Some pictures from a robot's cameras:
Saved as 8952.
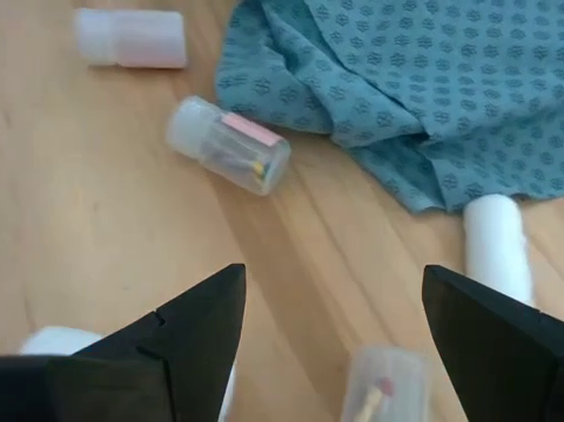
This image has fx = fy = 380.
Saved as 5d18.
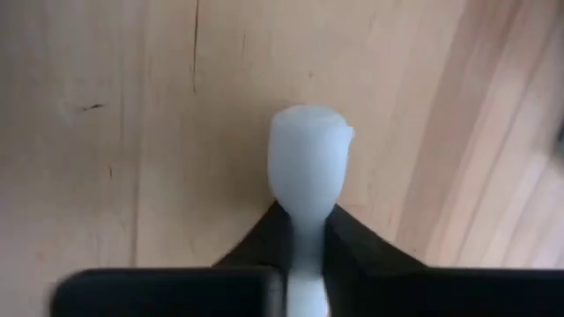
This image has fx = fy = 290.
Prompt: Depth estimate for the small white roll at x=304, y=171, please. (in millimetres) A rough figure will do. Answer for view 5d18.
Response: Around 85 mm

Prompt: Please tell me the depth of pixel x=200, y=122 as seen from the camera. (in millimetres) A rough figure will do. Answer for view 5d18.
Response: Around 94 mm

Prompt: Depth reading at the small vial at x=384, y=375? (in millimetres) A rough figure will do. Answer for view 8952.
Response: Around 153 mm

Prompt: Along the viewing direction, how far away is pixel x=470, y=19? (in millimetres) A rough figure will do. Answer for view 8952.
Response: Around 251 mm

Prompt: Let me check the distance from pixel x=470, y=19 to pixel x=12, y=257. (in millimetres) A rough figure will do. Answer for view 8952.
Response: Around 304 mm

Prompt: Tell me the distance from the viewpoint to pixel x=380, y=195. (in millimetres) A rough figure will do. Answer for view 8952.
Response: Around 227 mm

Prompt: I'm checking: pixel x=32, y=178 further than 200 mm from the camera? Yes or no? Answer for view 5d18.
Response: No

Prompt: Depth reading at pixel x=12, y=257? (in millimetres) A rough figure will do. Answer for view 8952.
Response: Around 181 mm

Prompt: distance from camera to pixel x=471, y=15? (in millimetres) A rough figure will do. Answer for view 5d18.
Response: Around 109 mm

